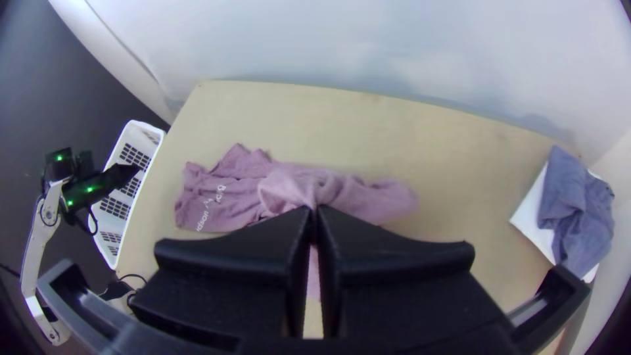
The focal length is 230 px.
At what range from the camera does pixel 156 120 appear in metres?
1.40

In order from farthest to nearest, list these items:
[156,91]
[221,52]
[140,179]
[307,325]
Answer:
[156,91], [140,179], [221,52], [307,325]

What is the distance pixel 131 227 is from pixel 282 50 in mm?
687

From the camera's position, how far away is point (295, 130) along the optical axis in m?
0.49

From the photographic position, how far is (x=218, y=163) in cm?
50.0

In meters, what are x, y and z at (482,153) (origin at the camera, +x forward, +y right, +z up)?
(0.354, 0.324, -0.005)

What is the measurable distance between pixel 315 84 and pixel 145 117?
1.46 metres

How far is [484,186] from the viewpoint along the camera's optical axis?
32.7 centimetres

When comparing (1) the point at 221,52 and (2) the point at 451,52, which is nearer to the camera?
(2) the point at 451,52

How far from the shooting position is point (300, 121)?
495 mm

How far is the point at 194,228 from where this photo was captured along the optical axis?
1.451 ft

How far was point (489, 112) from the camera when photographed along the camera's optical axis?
42.6cm

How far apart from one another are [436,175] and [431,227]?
0.09 meters

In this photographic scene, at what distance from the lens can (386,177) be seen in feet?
1.28

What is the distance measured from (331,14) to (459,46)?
0.25m

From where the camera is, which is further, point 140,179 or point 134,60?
point 140,179

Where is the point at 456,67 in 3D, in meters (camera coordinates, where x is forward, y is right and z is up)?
(0.367, 0.282, 0.167)

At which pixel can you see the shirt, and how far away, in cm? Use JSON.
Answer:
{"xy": [239, 187], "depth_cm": 45.4}
